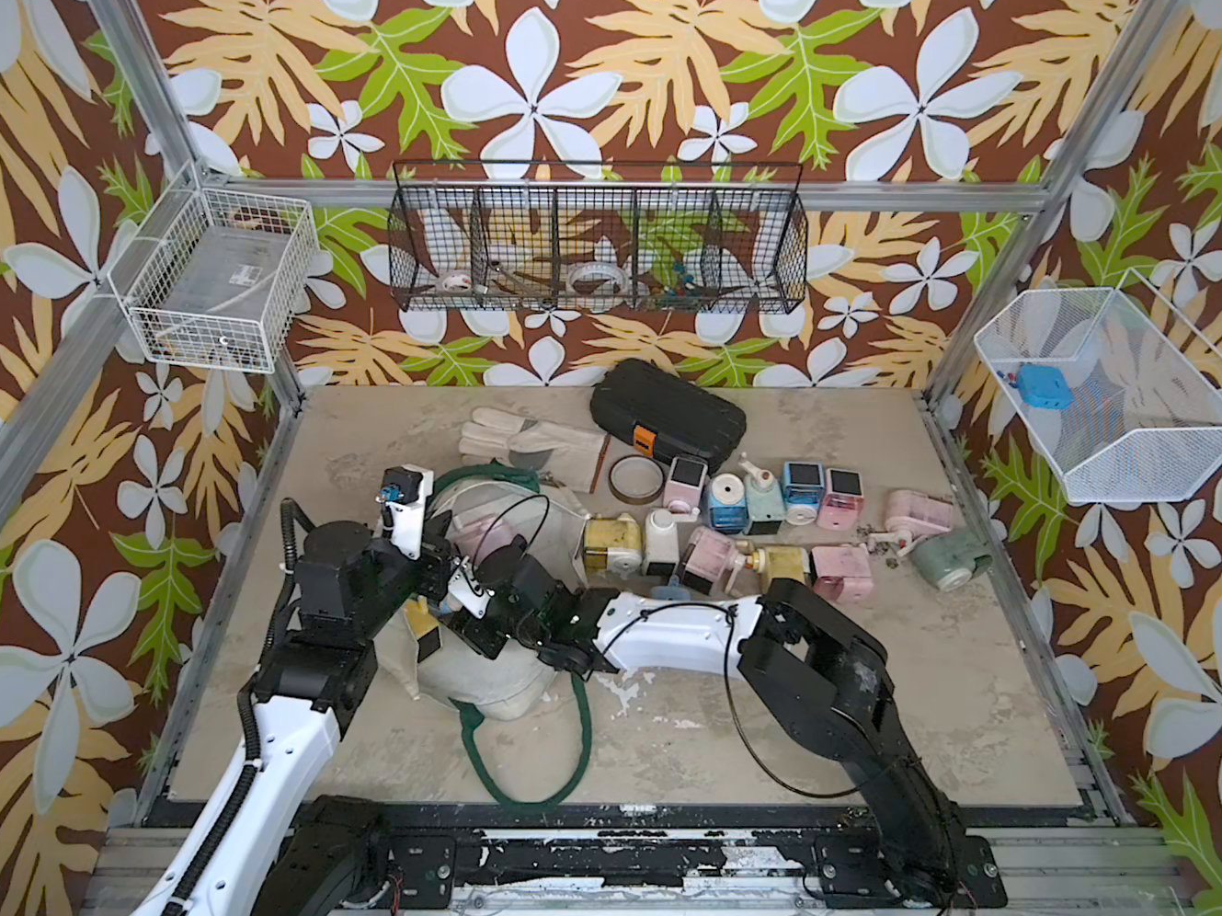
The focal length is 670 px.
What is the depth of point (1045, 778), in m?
0.83
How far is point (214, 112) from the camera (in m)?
0.88
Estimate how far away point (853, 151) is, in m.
0.92
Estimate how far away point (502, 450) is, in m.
1.14
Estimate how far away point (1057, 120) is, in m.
0.90
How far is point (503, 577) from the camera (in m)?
0.70
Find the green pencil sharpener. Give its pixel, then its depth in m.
(765, 517), 1.000 m
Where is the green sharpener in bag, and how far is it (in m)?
(950, 558), 0.961 m
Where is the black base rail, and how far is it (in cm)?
(531, 854), 77.4 cm
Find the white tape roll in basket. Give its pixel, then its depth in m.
(590, 277), 1.004 m
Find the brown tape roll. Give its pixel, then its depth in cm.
(634, 479), 111.1 cm
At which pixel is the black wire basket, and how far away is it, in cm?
(580, 236), 99.5 cm
